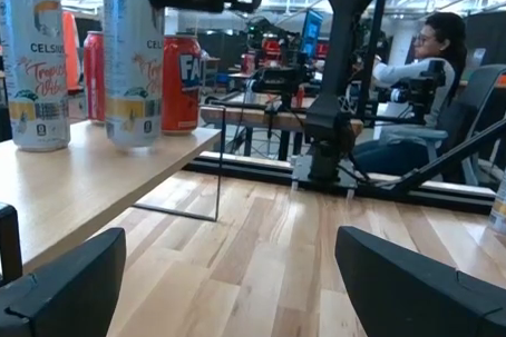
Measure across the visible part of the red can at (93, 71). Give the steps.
Physical size: about 11.9 cm
Edges: (93, 31), (95, 122)
Size in pixels = sqrt((95 - 93)^2 + (122 - 31)^2) = 91 px
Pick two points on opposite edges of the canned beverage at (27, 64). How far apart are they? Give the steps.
Physical size: about 5.4 cm
Edges: (4, 66), (64, 61)
Size in pixels = sqrt((64 - 4)^2 + (66 - 61)^2) = 60 px
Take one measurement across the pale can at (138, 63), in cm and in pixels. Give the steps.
Physical size: about 5.4 cm
Edges: (105, 63), (162, 63)
Size in pixels = 162 - 105 = 57 px
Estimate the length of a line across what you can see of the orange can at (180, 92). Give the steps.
Physical size: about 11.9 cm
Edges: (179, 134), (182, 36)
Size in pixels = sqrt((182 - 179)^2 + (134 - 36)^2) = 98 px
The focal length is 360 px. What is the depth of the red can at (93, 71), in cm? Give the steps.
Depth = focal length * physical size / size in pixels = 360 * 11.9 / 91 = 47.1 cm
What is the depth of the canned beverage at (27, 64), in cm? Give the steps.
Depth = focal length * physical size / size in pixels = 360 * 5.4 / 60 = 32.4 cm
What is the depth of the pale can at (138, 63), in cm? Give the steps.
Depth = focal length * physical size / size in pixels = 360 * 5.4 / 57 = 34.1 cm
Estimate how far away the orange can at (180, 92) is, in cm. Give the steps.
Depth = focal length * physical size / size in pixels = 360 * 11.9 / 98 = 43.7 cm
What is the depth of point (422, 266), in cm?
7.7
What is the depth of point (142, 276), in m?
0.42
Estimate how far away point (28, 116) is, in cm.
35.1
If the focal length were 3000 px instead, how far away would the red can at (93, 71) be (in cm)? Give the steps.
Depth = focal length * physical size / size in pixels = 3000 * 11.9 / 91 = 392.3 cm
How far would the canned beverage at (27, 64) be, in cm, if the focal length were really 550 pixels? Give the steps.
Depth = focal length * physical size / size in pixels = 550 * 5.4 / 60 = 49.5 cm
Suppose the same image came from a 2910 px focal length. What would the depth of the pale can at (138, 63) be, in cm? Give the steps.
Depth = focal length * physical size / size in pixels = 2910 * 5.4 / 57 = 275.7 cm
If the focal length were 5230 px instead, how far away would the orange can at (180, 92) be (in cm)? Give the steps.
Depth = focal length * physical size / size in pixels = 5230 * 11.9 / 98 = 635.1 cm
